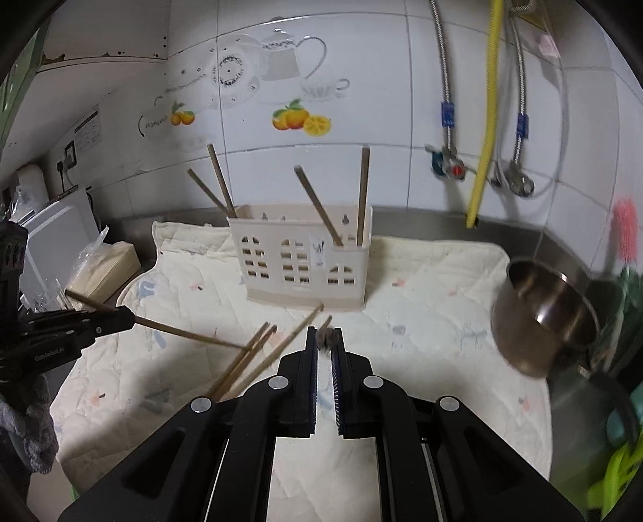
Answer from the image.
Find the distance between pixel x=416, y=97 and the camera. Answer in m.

0.313 m

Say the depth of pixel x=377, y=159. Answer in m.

0.384 m

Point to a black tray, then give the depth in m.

not in frame

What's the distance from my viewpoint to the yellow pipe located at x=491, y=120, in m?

0.273 m

